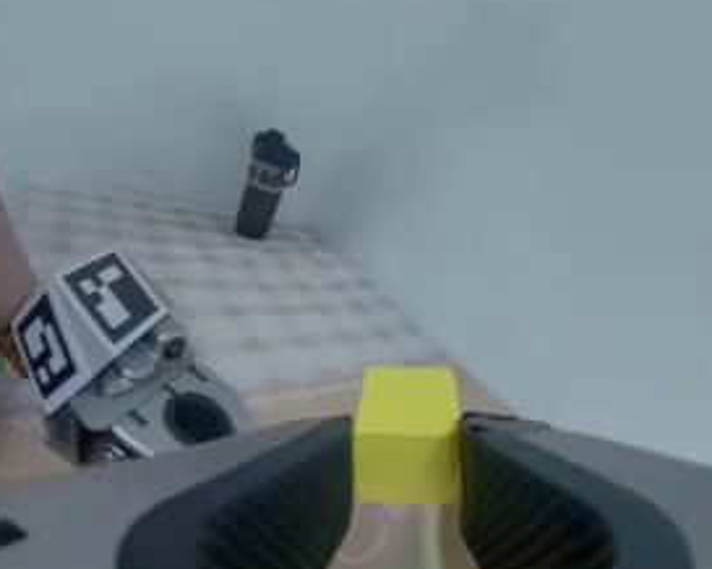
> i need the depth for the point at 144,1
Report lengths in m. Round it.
0.58 m
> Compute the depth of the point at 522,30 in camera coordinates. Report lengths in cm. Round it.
53 cm
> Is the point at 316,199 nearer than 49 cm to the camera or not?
No
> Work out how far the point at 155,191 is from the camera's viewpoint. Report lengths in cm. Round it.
77 cm
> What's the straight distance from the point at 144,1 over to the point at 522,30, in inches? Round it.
27 in
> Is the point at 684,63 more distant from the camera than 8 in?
Yes
